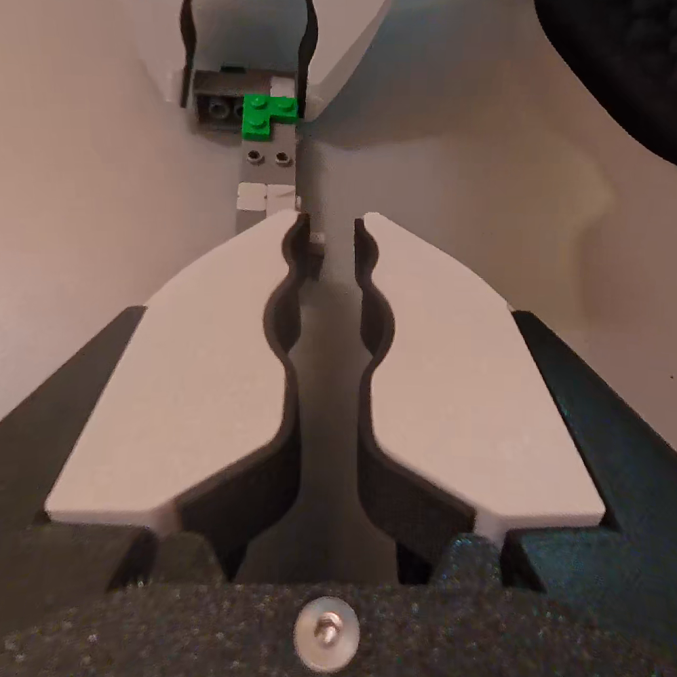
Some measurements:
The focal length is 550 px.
What's the depth of the spot at pixel (36, 486) in this frame, in centimeters? No need to be exact.
Approx. 7 cm

From the camera's viewpoint, is the spot at pixel (366, 74) closer in than the spot at pixel (80, 395)? Return a boolean.
False

how about the spot at pixel (342, 298), is it farther than 10 cm from the camera
Return a boolean.
True

From the camera, how far is the spot at pixel (370, 30), in centimeters? No need to be exact.
Approx. 15 cm

The spot at pixel (36, 486) is how far from the spot at pixel (370, 30), in centimeters? No need to be exact.
Approx. 14 cm

The spot at pixel (214, 129) — depth, in centimeters? No need to be exact.
Approx. 18 cm

What's the distance between the spot at pixel (342, 298) and the spot at pixel (366, 74), in centimeters? No need to be exact.
Approx. 9 cm

Give me the range from the camera to the spot at pixel (591, 420). Measure in centimeters. No need to be exact.
Approx. 8 cm

